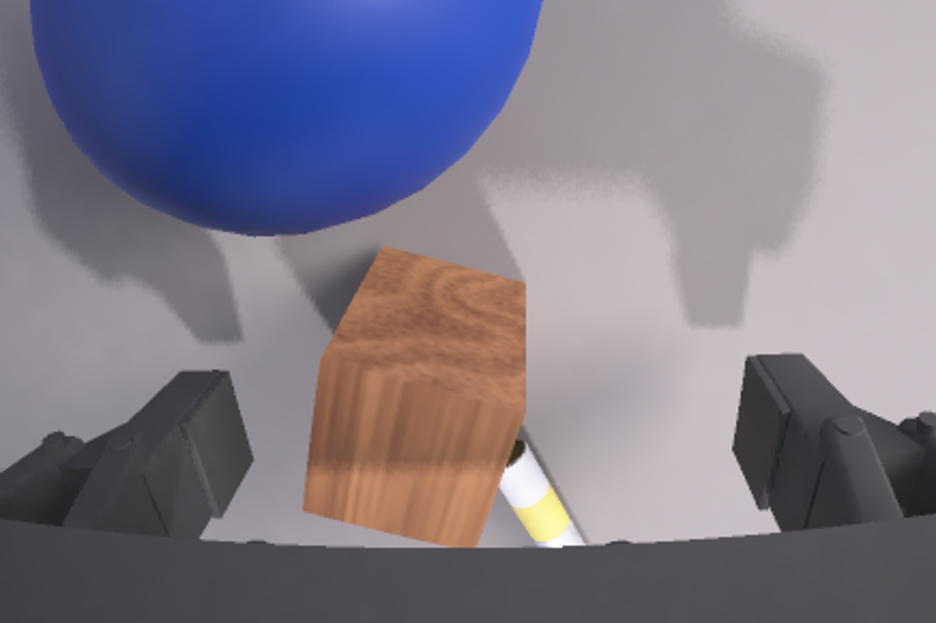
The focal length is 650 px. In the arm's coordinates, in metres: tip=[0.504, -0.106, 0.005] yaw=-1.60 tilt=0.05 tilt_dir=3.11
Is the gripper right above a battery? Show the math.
Battery: at (535, 501)
Spot straight below the gripper: (488, 351)
Offset right in the image ≈ 0.009 m
Offset up in the image ≈ -0.034 m
Image right, in the arm's axes = (cos(yaw), sin(yaw)) = (cos(-1.60), sin(-1.60)) = (-0.029, -1.000)
Image up, in the arm's axes = (-sin(yaw), cos(yaw)) = (1.000, -0.029)
Move = offset right × image right + offset up × image up = 0.009 × (-0.029, -1.000) + (-0.034) × (1.000, -0.029) = (-0.034, -0.008) m
New position = tip + move = (0.504, -0.106) + (-0.034, -0.008) = (0.470, -0.114) m
Length of the move = √((-0.034)² + (-0.008)²) = 0.035 m
Lined up (within 0.02 m)? 0.035 ≥ 0.02, so no
